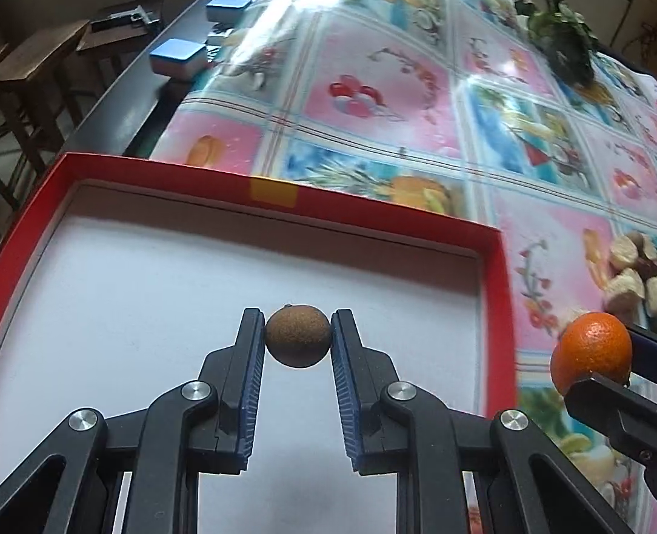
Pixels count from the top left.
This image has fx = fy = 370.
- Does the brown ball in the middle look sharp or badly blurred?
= Fairly sharp
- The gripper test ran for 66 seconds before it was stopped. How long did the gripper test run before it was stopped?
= 66 seconds
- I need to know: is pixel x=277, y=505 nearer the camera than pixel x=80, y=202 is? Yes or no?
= yes
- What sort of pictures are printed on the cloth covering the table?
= Fruit and food pictures in squares
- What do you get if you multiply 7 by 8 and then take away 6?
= 50
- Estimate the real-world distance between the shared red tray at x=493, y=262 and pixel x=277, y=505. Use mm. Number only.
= 163
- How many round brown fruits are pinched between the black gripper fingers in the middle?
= Just one
